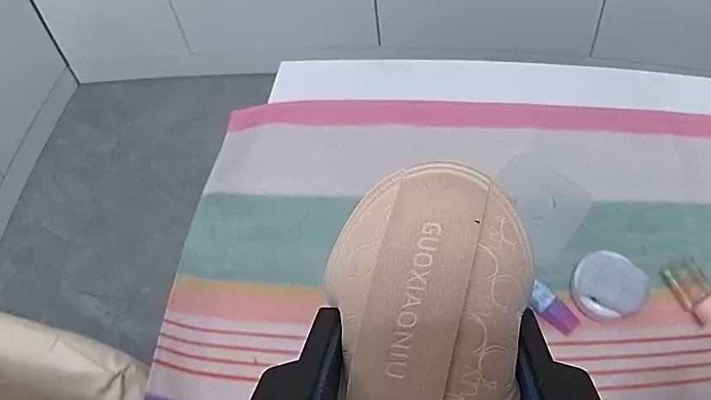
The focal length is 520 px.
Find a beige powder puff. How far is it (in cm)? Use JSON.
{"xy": [429, 299], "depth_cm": 10.9}
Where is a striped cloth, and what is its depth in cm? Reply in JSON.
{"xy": [271, 237], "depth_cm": 42.4}
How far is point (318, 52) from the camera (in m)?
1.126
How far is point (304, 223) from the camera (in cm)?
43.2
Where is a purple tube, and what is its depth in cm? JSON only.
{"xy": [555, 312], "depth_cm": 36.9}
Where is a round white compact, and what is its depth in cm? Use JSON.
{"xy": [609, 287], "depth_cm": 36.6}
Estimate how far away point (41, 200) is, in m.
1.006
